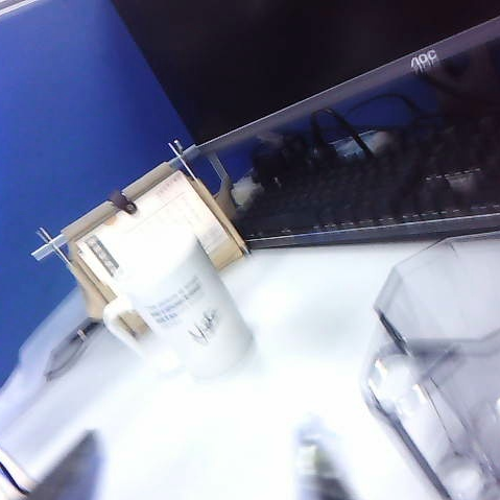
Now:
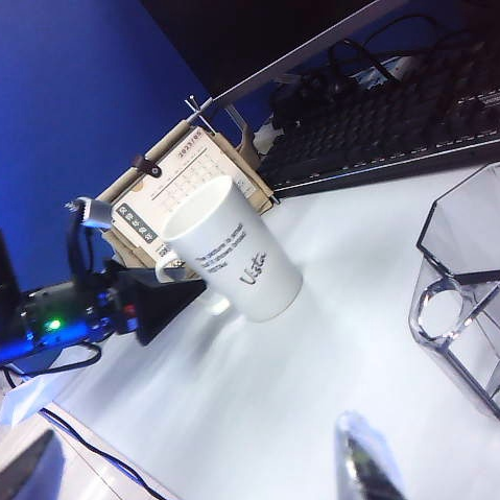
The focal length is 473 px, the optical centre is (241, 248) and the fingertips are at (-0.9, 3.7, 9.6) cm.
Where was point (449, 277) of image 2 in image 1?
[401, 341]
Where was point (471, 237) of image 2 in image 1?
[425, 305]
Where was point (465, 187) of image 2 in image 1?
[423, 256]
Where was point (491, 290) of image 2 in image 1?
[439, 357]
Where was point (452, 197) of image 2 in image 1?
[411, 265]
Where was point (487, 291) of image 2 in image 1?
[436, 358]
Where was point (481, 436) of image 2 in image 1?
out of view
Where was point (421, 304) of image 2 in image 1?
[372, 365]
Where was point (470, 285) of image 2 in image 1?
[420, 350]
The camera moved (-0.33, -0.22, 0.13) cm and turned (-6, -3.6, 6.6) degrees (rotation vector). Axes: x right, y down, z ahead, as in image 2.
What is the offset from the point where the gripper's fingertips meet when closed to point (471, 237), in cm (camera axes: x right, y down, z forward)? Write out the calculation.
Match in image 1: (425, 305)
Lens distortion: small
With the camera's turn undone = (425, 305) rotated by (6, 3.6, -6.6) degrees = (462, 232)
Parallax in x = 462 − 471 = -9 px, too small to triangulate
Estimated depth ≈ 24.8 cm
Right of the camera ≈ 11.9 cm
Down from the camera ≈ -0.6 cm
Offset = (right, down, depth) − fingertips = (11.9, -0.6, 24.8) − (-0.9, 3.7, 9.6) = (12.8, -4.3, 15.2) cm
Would the fingertips close on that exact spot? no
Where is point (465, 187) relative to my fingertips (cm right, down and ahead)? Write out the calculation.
Match in image 1: (423, 256)
Lens distortion: small
With the camera's turn undone = (423, 256) rotated by (6, 3.6, -6.6) degrees = (456, 183)
Parallax in x = 456 − 465 = -9 px, too small to triangulate
Estimated depth ≈ 24.1 cm
Right of the camera = (x − centre x) × depth ÷ focal length = (465 − 241) × 24.1 ÷ 473 = 11.4 cm
Down from the camera = (y − centre y) × depth ÷ focal length = (187 − 248) × 24.1 ÷ 473 = -3.1 cm
Offset = (right, down, depth) − fingertips = (11.4, -3.1, 24.1) − (-0.9, 3.7, 9.6) = (12.3, -6.8, 14.5) cm
Would the fingertips close on that exact spot? no
